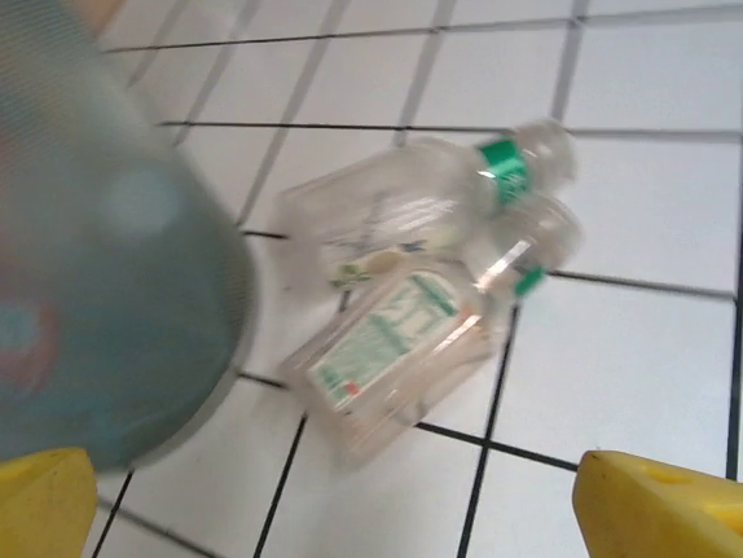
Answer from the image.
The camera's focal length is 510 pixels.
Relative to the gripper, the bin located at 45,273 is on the left.
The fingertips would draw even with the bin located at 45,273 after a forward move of 104 millimetres.
